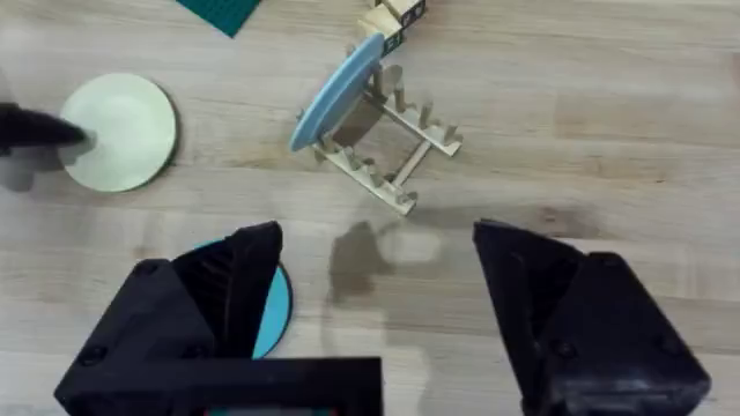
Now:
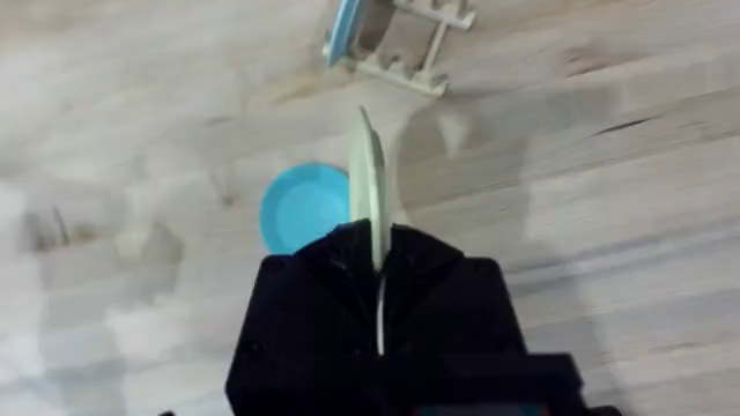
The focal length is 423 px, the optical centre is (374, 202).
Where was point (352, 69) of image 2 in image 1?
[322, 158]
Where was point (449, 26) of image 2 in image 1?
[432, 146]
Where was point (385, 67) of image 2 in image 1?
[355, 167]
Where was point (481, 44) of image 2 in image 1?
[460, 175]
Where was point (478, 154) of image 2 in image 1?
[426, 287]
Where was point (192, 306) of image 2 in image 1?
[49, 363]
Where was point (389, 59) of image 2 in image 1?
[361, 160]
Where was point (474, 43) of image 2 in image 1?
[454, 171]
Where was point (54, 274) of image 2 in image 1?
out of view
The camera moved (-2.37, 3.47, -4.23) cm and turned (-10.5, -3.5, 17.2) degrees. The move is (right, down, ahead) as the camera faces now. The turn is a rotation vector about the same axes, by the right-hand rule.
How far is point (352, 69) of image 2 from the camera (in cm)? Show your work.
Match in image 1: (322, 158)
Lens distortion: small
With the camera's turn undone = (322, 158) rotated by (10.5, 3.5, -17.2) degrees = (324, 93)
Shift in x = 324 − 352 = -28 px
Pixels from centre = 324 − 374 = -50 px
Depth = (focal length × move right − pixels from centre × move ahead) ÷ shift = (423 × (-2.37) − (-50) × (-4.23)) ÷ (-28) = (-1002.51 − 211.5) ÷ (-28) = -1214.01 ÷ (-28) = 43.4 cm
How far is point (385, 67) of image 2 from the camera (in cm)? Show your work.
Match in image 1: (355, 167)
Lens distortion: small
With the camera's turn undone = (355, 167) rotated by (10.5, 3.5, -17.2) degrees = (359, 92)
Shift in x = 359 − 385 = -26 px
Pixels from centre = 359 − 374 = -15 px
Depth = (focal length × move right − pixels from centre × move ahead) ÷ shift = (423 × (-2.37) − (-15) × (-4.23)) ÷ (-26) = (-1002.51 − 63.45) ÷ (-26) = -1065.96 ÷ (-26) = 41.0 cm
